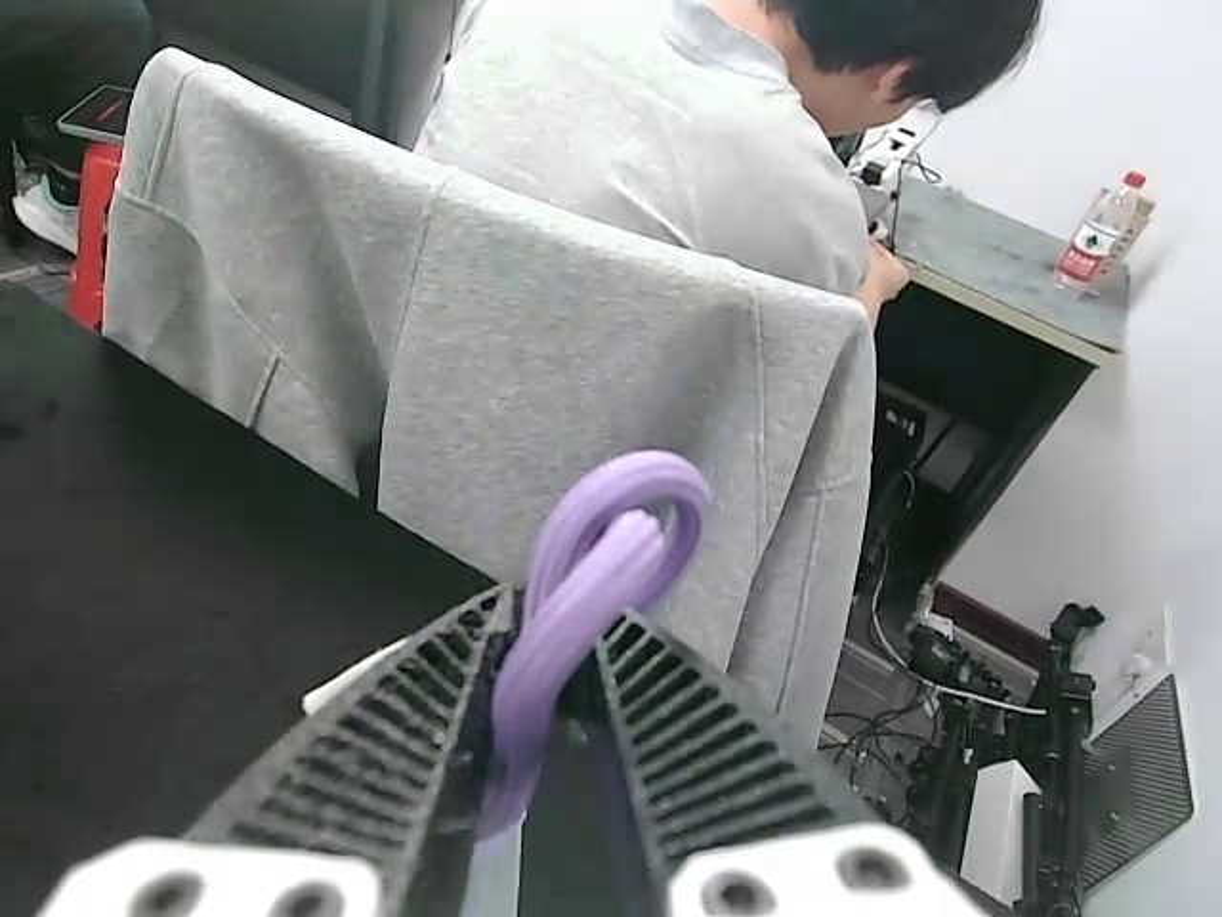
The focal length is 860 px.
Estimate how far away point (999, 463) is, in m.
1.798
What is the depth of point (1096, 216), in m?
1.688
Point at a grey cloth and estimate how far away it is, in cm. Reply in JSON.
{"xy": [346, 291], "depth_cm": 57.4}
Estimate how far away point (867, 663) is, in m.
1.663
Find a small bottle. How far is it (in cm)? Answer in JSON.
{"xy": [1110, 220], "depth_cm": 166.9}
